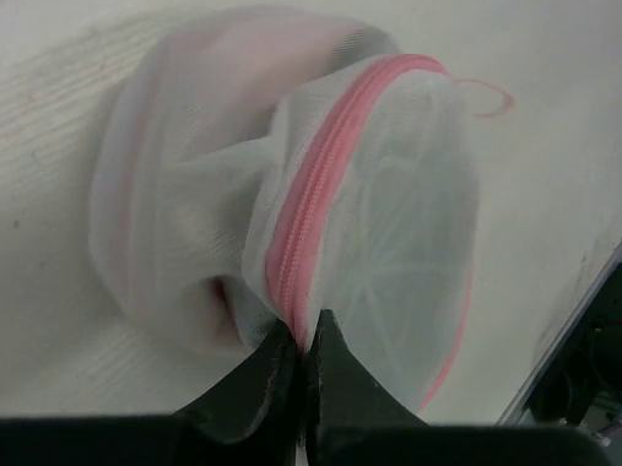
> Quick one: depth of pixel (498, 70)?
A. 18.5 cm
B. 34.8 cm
B
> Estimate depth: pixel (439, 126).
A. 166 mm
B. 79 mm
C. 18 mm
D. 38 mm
A
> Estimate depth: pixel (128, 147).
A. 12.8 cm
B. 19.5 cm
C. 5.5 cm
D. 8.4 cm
B
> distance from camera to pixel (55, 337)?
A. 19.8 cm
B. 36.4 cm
A
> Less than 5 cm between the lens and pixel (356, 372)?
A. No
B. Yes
A
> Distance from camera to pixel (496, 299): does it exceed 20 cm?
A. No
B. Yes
B
